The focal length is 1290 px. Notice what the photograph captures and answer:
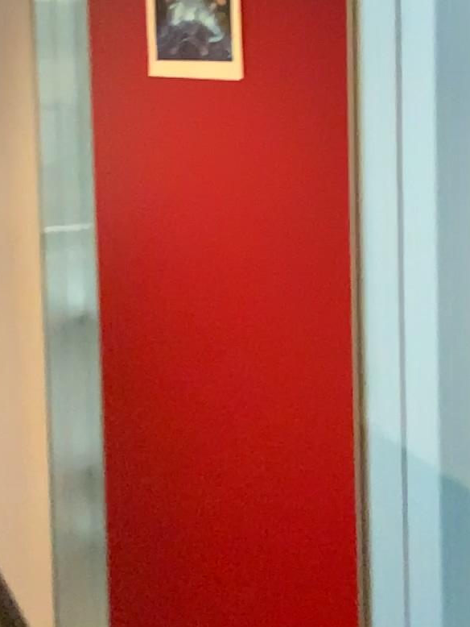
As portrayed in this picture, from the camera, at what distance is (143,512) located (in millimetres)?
2240

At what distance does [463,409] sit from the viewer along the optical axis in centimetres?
141

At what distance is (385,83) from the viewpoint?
1384mm

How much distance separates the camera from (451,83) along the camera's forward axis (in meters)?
1.35

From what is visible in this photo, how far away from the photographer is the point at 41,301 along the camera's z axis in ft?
9.34

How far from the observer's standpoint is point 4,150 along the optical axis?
3.23 metres

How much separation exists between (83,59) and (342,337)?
133 centimetres

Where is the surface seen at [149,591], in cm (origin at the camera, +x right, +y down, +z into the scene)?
(-15, 47, 227)

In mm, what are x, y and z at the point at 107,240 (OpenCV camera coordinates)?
(-221, -126, 2234)

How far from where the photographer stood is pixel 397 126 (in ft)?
4.54

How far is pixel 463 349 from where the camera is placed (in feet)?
4.59

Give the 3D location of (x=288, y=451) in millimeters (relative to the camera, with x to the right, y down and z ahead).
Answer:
(66, 169, 1624)

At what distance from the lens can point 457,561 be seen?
1.45 meters
